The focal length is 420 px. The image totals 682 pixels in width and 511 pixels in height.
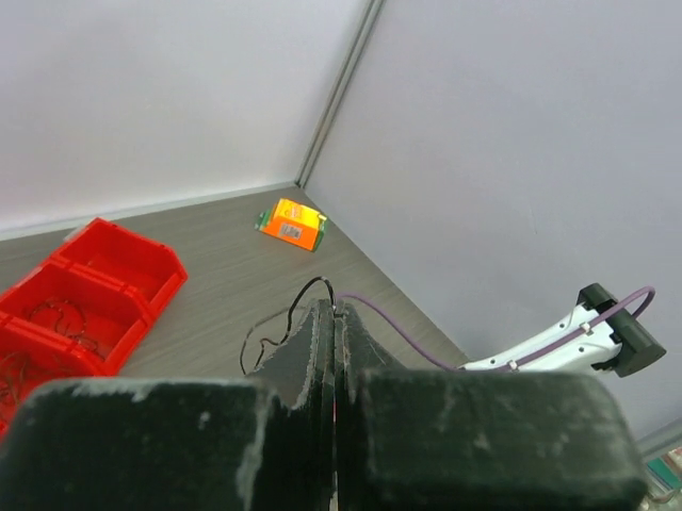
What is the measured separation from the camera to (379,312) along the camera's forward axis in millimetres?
937

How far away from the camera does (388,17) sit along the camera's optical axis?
3.066 feet

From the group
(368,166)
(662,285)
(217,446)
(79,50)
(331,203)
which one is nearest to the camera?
(217,446)

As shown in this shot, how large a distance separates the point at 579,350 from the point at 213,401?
1.732 feet

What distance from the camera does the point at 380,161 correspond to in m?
1.042

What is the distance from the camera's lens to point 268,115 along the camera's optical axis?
979mm

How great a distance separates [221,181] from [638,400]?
1.009 m

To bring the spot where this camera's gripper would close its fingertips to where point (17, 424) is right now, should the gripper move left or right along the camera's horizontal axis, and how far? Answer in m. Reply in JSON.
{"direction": "left", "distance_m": 0.022}

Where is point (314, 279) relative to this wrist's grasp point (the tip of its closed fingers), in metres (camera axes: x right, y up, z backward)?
(-0.055, -0.028, -0.750)

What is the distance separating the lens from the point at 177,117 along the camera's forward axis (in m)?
0.816

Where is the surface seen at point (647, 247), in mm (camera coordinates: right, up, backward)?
(533, 18, -722)

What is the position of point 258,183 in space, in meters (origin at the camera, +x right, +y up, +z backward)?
(-0.225, 0.200, -1.127)

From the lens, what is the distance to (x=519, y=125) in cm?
80.9

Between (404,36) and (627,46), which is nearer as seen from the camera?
(627,46)

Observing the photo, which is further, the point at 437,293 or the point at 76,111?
the point at 437,293

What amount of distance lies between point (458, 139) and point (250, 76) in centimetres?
45.9

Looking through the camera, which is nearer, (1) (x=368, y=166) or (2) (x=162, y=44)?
(2) (x=162, y=44)

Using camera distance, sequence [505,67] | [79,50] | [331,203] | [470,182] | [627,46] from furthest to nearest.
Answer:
[331,203]
[470,182]
[505,67]
[627,46]
[79,50]

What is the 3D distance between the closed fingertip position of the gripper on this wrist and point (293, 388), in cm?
7.7

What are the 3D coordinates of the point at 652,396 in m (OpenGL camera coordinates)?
(0.584, -0.261, -0.778)

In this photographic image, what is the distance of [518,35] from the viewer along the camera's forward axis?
2.529ft

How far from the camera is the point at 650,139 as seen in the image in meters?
0.682

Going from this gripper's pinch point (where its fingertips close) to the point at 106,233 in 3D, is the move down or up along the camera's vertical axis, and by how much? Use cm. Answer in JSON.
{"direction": "up", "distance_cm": 6.1}

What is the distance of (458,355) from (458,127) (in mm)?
507

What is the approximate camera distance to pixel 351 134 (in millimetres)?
1083

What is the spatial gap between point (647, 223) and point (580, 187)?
12.3 cm

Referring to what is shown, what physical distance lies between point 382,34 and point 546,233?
57.5 cm
